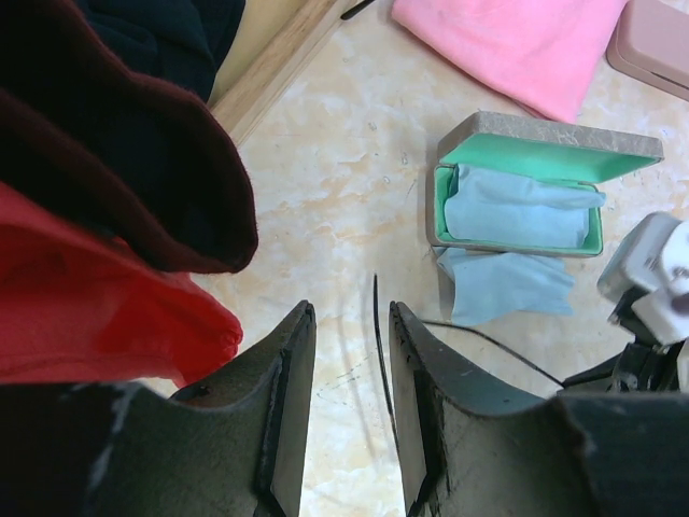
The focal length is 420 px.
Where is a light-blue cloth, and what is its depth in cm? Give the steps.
Location: (496, 207)
Endpoints: (517, 244), (529, 177)
Span in the image = sqrt((529 - 517)**2 + (244 - 177)**2) = 68 px
True span ~ 5.6 cm
Depth = focal length * true span / span in the image = 420 * 5.6 / 68 = 34.6 cm
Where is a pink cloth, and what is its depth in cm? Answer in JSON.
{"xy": [534, 51], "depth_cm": 37.5}
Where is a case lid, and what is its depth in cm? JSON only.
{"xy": [542, 150], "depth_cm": 30.6}
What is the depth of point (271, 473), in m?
0.071
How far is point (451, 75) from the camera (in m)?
0.377
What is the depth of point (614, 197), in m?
0.398
